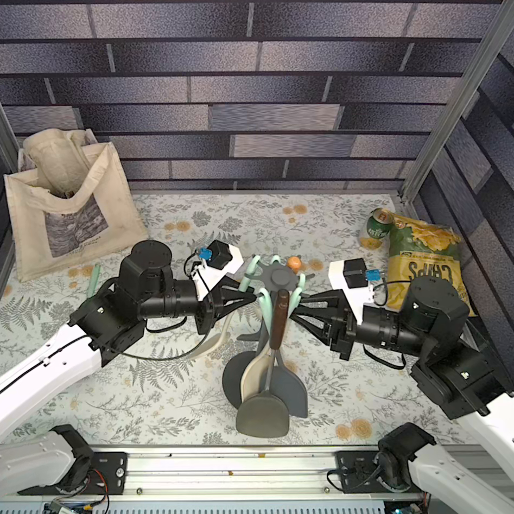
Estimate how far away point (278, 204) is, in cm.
120.9
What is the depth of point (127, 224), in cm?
108.6
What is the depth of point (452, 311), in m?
0.484
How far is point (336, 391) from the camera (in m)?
0.855
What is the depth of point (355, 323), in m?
0.554
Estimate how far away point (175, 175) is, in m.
1.232
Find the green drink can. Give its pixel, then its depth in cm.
(381, 220), 102.2 cm
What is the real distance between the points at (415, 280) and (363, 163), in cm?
75.6
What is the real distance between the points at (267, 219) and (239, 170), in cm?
17.7
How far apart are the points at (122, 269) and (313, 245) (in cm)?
71.9
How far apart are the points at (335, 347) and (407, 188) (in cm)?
84.8
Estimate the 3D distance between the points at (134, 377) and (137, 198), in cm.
55.0
